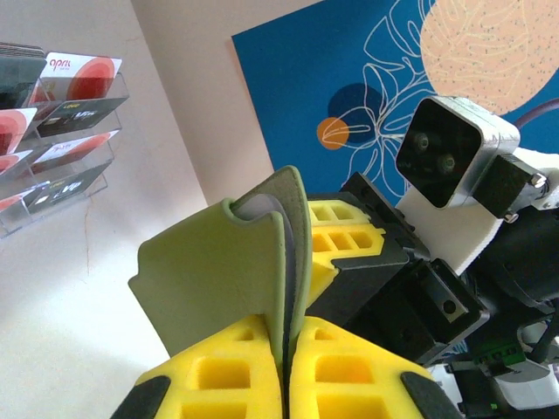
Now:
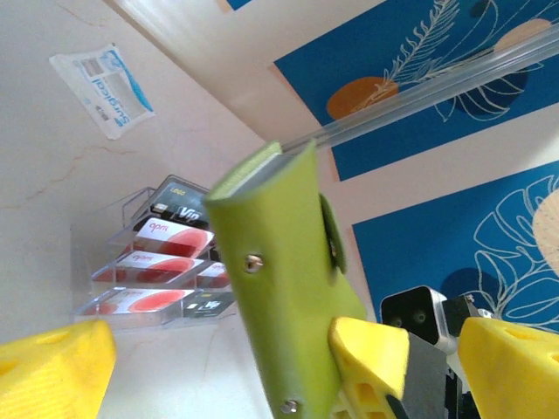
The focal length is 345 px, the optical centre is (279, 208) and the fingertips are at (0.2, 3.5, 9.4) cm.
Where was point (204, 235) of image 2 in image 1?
[18, 115]
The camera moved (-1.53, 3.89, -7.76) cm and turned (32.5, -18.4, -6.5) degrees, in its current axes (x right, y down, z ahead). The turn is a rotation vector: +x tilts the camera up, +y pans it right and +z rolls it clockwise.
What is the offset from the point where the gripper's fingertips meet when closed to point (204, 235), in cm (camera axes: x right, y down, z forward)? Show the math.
Match in image 1: (18, 115)
Lens distortion: small
Corrected for the turn = (18, 115) rotated by (-32.5, 18.4, 6.5) degrees = (164, 297)
Shift in y = 297 - 235 = 62 px
Pixels from centre = 297 - 208 = 89 px
Depth = (focal length * move down - pixels from centre * move ahead) / shift = (345 * 3.89 - 89 * (-7.76)) / 62 = (1342.05 - (-690.64)) / 62 = 2032.69 / 62 = 32.8 cm
Right of the camera = (x - centre x) * depth / focal length = (204 - 279) * 32.8 / 345 = -7.1 cm
Down from the camera = (y - centre y) * depth / focal length = (235 - 208) * 32.8 / 345 = 2.6 cm
Offset = (right, down, depth) - fingertips = (-7.1, 2.6, 32.8) - (0.2, 3.5, 9.4) = (-7.3, -0.9, 23.4) cm
Between the fingers? no
